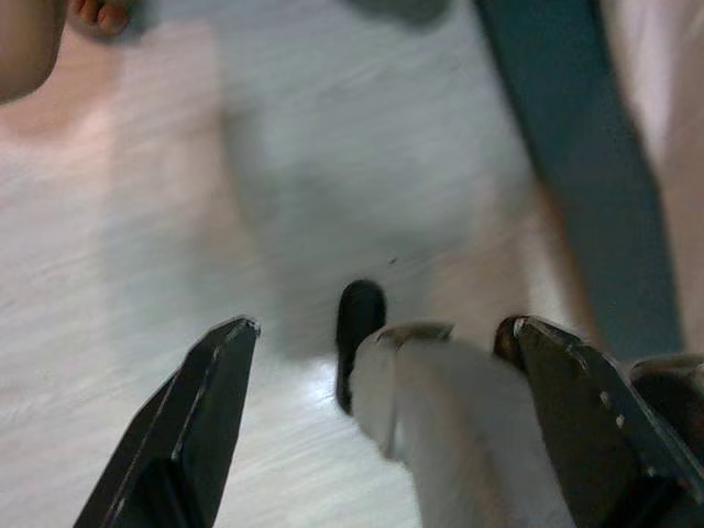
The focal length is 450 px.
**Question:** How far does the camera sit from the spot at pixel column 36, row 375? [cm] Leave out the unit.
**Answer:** 58.4

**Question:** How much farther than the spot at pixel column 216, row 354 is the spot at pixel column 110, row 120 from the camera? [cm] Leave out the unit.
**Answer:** 52.1

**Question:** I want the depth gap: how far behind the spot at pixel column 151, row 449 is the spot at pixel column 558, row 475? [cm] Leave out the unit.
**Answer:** 2.1

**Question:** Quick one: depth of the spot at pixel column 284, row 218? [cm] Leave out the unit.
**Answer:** 62.7

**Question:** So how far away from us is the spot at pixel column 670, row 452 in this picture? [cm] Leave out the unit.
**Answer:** 6.8

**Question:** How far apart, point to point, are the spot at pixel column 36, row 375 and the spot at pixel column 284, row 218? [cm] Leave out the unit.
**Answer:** 38.5

